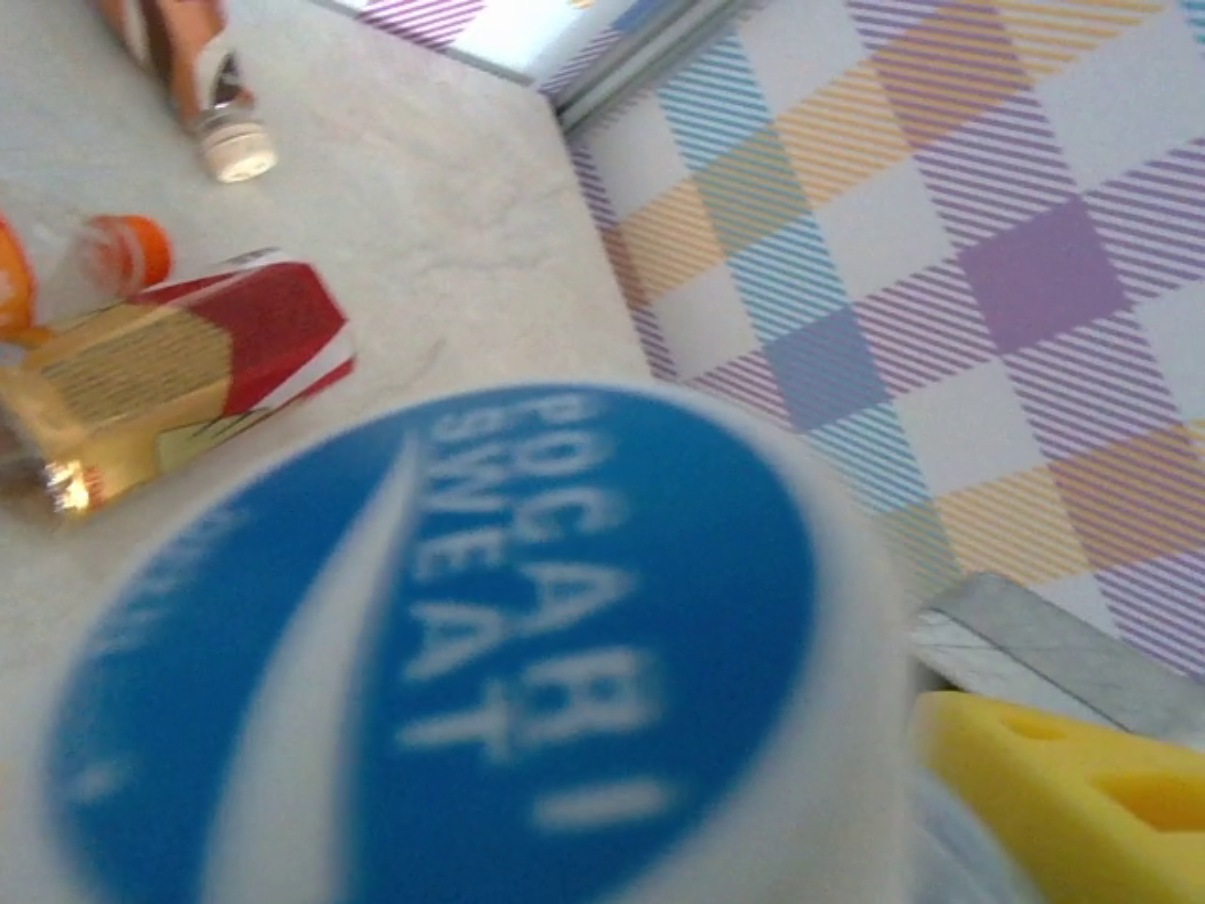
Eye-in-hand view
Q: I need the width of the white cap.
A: 0.034m
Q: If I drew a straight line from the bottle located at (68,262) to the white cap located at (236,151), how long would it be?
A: 0.130m
